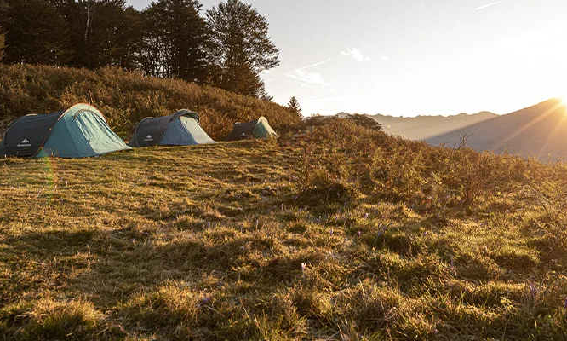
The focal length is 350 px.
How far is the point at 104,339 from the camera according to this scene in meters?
3.70

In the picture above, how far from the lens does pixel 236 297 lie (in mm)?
4441

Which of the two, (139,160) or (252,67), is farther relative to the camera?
(252,67)

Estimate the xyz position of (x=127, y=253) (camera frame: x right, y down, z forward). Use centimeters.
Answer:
(-222, 118, 597)

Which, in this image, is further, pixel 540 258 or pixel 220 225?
pixel 220 225

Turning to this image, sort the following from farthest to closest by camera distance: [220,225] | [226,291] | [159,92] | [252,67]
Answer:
1. [252,67]
2. [159,92]
3. [220,225]
4. [226,291]

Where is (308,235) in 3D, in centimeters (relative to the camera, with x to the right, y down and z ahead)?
(56, 115, 662)

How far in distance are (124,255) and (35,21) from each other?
145 ft

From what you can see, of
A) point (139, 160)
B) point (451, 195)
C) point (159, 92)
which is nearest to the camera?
point (451, 195)

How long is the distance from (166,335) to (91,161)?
12.1 meters

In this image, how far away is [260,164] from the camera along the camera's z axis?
14.5m

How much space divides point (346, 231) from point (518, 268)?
2.97 meters

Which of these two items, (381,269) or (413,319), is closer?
(413,319)

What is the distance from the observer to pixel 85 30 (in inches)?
1785

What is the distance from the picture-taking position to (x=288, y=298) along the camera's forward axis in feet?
13.3

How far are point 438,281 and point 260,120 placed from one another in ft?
64.0

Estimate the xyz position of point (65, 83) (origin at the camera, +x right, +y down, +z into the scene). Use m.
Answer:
(-14.62, -6.37, 27.09)

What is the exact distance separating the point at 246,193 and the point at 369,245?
4545 mm

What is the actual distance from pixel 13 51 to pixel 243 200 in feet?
142

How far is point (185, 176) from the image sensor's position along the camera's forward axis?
40.9 feet

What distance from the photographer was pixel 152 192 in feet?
32.8

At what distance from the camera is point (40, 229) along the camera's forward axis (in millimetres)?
6580

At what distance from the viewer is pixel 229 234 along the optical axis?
660cm
